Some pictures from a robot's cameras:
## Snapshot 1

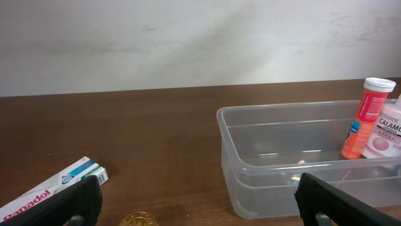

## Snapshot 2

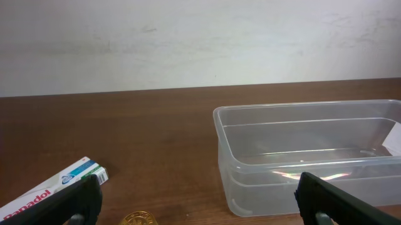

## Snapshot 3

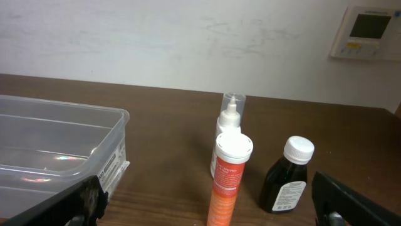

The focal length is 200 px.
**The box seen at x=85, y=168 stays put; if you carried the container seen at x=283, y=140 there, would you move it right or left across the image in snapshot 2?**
left

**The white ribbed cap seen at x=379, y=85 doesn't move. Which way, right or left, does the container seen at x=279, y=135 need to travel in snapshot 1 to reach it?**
right

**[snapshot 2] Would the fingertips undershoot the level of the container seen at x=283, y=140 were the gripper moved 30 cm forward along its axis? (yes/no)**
No

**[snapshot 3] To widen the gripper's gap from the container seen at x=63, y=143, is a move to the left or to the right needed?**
right

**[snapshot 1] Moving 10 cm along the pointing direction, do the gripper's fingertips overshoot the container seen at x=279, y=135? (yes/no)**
No

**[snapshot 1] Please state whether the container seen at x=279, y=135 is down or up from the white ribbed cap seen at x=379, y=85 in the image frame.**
down

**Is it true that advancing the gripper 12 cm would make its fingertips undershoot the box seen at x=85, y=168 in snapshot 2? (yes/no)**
Yes

